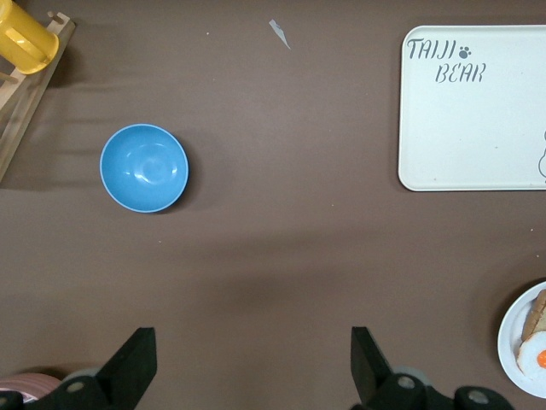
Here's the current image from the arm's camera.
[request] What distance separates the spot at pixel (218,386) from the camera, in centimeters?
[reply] 59.6
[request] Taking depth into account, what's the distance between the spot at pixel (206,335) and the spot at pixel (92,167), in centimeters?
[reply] 34.6
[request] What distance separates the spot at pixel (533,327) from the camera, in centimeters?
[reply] 56.1
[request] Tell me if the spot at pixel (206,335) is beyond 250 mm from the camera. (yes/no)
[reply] yes
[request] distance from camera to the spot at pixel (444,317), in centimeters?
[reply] 58.8
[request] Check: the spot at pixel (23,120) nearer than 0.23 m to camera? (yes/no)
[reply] no
